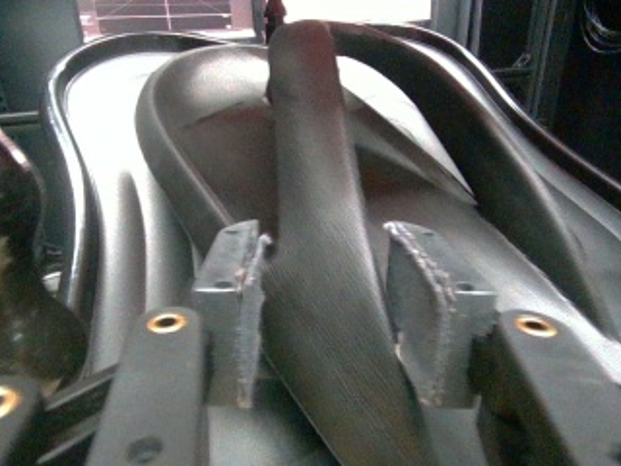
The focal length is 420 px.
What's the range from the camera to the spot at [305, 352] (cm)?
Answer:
Close to 9.4 centimetres.
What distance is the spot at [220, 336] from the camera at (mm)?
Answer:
The depth is 76 millimetres.
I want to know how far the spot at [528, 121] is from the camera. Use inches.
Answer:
Roughly 10.2 inches.
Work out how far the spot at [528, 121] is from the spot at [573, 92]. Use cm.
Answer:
~132.3 centimetres
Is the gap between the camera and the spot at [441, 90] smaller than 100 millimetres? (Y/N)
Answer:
N
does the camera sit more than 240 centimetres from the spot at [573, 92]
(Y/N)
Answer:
N
